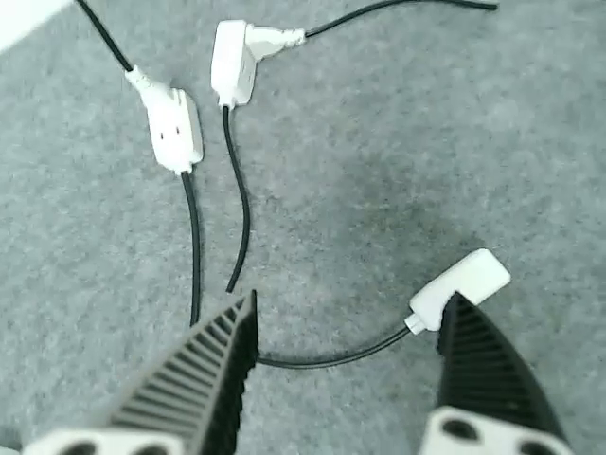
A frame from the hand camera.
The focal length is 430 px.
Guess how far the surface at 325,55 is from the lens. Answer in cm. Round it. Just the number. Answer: 24
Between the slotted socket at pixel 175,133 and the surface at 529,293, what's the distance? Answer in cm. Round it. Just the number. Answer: 21
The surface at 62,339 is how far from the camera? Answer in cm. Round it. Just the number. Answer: 26
